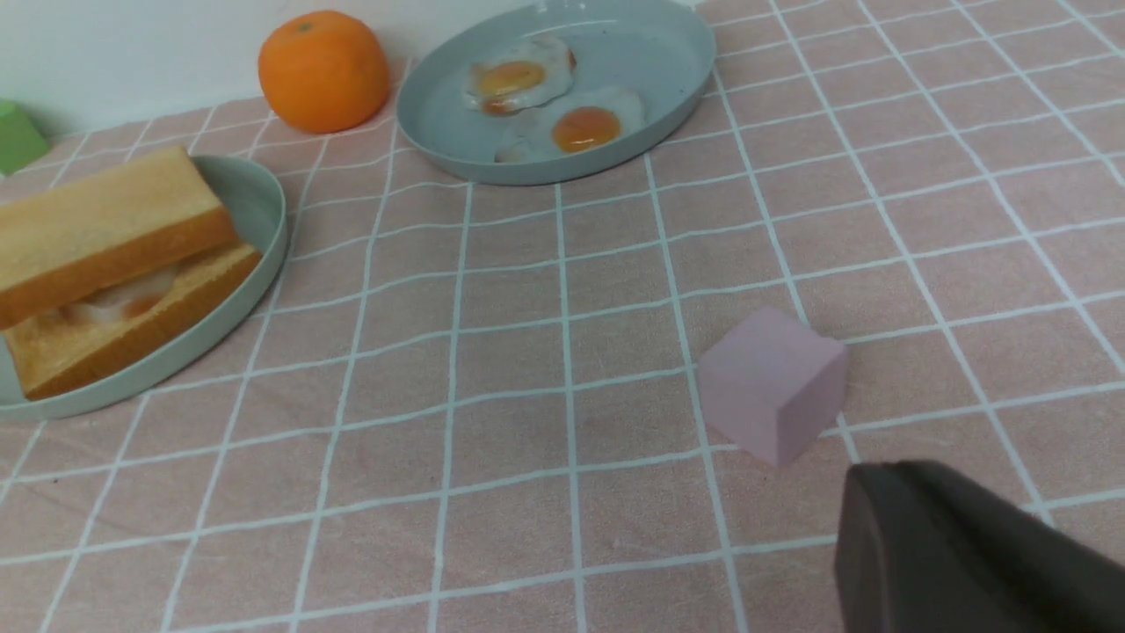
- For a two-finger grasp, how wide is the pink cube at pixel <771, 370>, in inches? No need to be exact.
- 2 inches
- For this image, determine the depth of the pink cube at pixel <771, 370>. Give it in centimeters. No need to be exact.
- 25 centimeters
